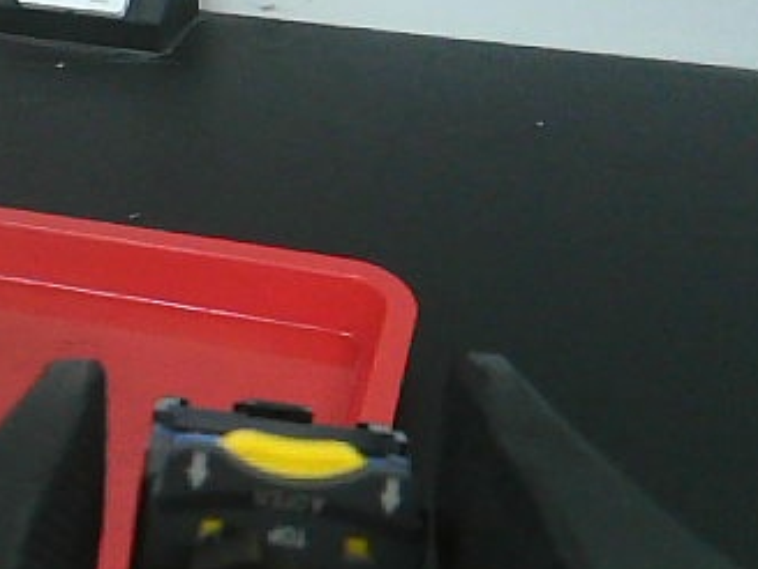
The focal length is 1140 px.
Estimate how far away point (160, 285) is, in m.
0.587
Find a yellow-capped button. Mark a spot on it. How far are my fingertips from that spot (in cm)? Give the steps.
Where the fingertips would meet: pixel (274, 442), depth ≈ 12.0 cm
Yellow-capped button: pixel (303, 459), depth ≈ 10.8 cm
Ahead = object depth - fingertip depth = 10.8 - 12.0 = -1.2 cm
Right of the fingertips ≈ 0.3 cm
Down from the fingertips ≈ -0.1 cm
Distance = √(ahead² + right² + down²) = √((-1.2)² + 0.3² + (-0.1)²) = 1.2 cm
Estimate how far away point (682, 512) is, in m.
0.475
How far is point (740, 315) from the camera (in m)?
0.591
